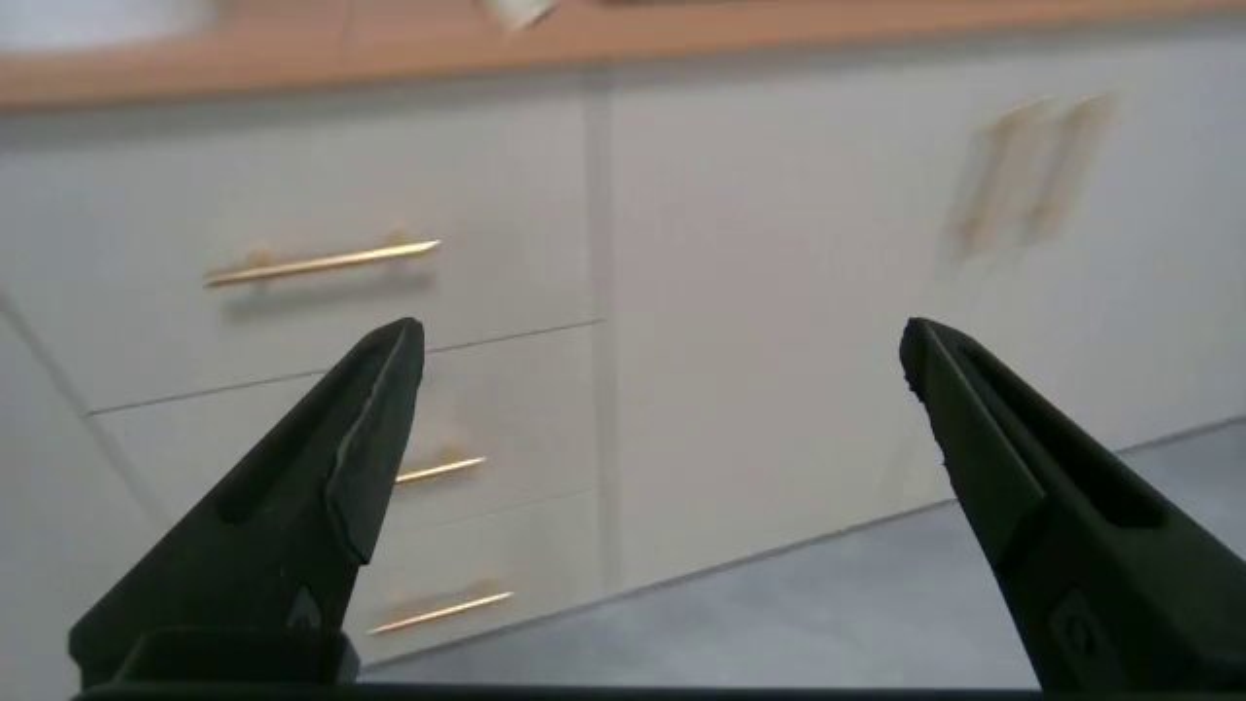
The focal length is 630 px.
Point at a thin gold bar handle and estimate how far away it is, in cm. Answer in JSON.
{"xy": [1083, 125], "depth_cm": 59.3}
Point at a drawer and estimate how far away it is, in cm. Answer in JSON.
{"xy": [148, 191], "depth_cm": 39.1}
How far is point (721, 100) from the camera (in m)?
0.461
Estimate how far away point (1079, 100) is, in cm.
57.1
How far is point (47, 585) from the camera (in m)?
0.546
